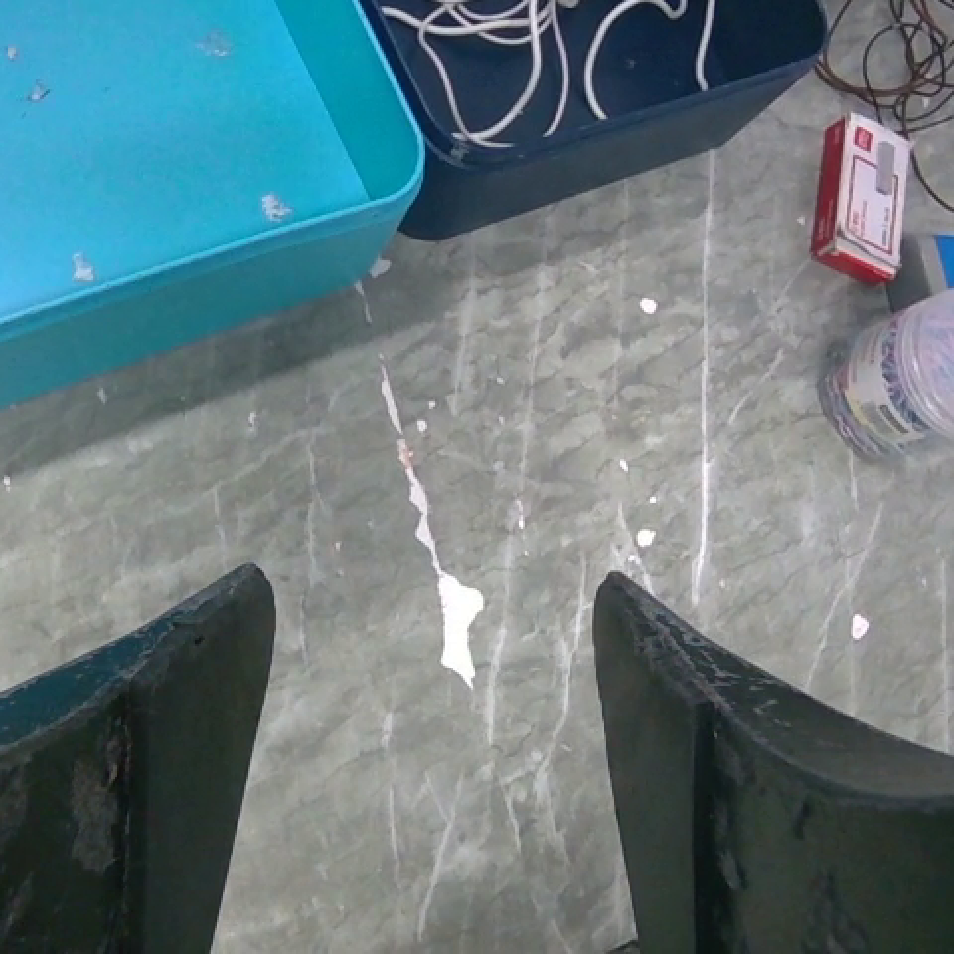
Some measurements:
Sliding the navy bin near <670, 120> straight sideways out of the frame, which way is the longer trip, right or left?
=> Left
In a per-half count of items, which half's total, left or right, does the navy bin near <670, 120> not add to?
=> Left
